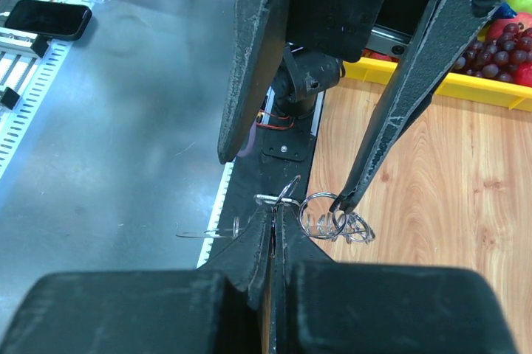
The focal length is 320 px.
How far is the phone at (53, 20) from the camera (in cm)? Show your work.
Physical size ≈ 14.8 cm
Endpoints: (8, 15), (87, 24)
Size in pixels = √((87 - 8)² + (24 - 15)²) = 80 px
Distance from the camera = focal length · physical size / size in pixels = 320 · 14.8 / 80 = 59.2 cm
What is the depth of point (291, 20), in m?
0.150
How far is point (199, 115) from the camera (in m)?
0.528
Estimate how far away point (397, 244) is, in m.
0.459
